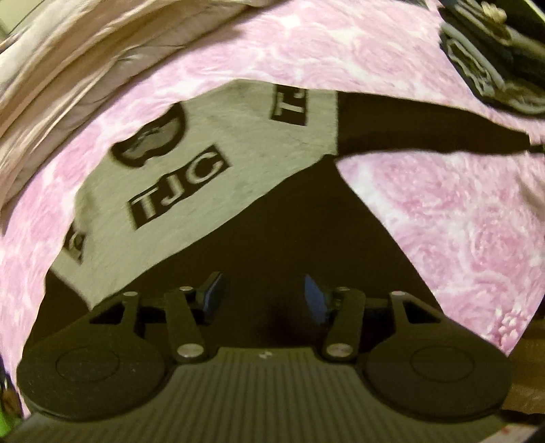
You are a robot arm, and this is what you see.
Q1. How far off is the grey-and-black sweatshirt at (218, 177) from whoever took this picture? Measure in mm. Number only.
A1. 278

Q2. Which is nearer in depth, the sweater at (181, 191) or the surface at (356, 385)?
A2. surface at (356, 385)

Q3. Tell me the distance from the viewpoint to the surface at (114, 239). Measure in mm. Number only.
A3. 274

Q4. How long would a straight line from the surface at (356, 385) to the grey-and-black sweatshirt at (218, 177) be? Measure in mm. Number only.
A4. 259

